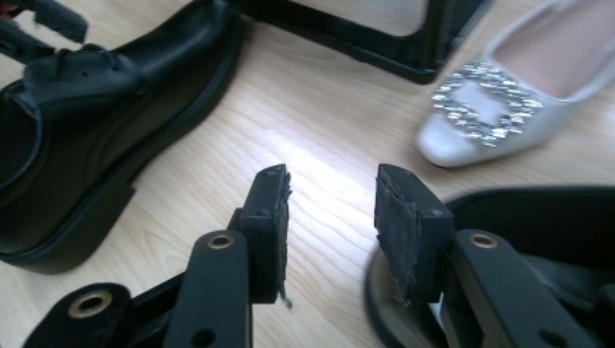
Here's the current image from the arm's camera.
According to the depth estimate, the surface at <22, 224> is 206 millimeters from the camera.
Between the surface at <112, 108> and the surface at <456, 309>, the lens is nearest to the surface at <456, 309>.
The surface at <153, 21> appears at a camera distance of 382 millimeters.
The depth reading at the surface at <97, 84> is 215 millimeters.
